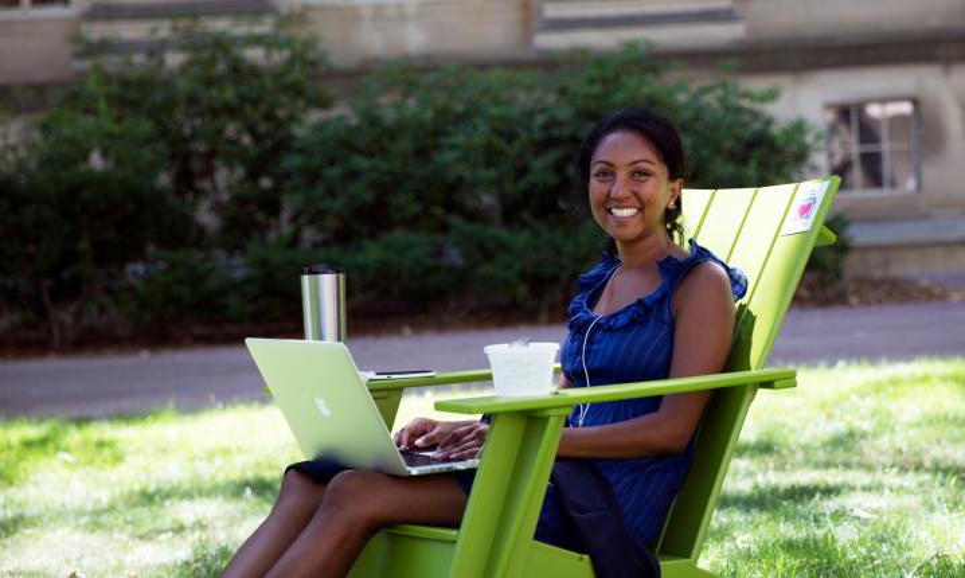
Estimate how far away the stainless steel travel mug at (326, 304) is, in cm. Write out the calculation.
Edges: (323, 264), (325, 341)
Real span across the line of sight ≈ 20.8 cm
Span in the image = sqrt((325 - 323)^2 + (341 - 264)^2) = 77 px
Focal length ≈ 2390 px
Distance from the camera = focal length * real span / span in the image = 2390 * 20.8 / 77 = 645.6 cm
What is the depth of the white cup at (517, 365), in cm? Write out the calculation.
Edges: (483, 351), (558, 351)
Real span across the line of sight ≈ 16.4 cm
Span in the image = 558 - 483 = 75 px
Distance from the camera = focal length * real span / span in the image = 2390 * 16.4 / 75 = 522.6 cm
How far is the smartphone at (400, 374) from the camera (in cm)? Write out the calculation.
Edges: (372, 376), (436, 373)
Real span across the line of sight ≈ 18.4 cm
Span in the image = sqrt((436 - 372)^2 + (376 - 373)^2) = 64 px
Distance from the camera = focal length * real span / span in the image = 2390 * 18.4 / 64 = 687.1 cm
